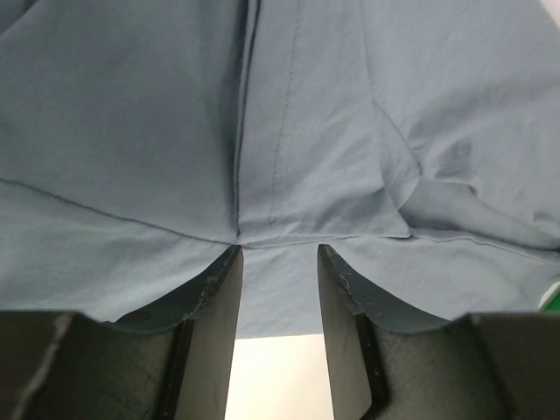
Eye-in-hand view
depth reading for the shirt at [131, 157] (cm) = 13.8
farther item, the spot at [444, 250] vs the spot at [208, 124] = spot at [444, 250]
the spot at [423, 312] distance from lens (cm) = 8.1
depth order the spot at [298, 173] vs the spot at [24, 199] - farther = spot at [298, 173]
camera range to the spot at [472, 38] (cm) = 18.6
